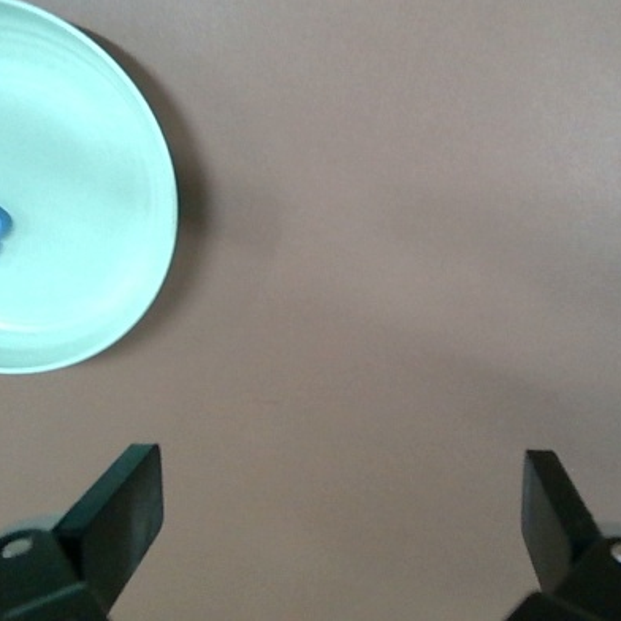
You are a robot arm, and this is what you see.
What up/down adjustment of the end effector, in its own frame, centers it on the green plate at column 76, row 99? up by 126 mm
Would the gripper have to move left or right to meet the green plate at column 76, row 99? left
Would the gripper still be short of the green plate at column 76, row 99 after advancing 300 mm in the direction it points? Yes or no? no
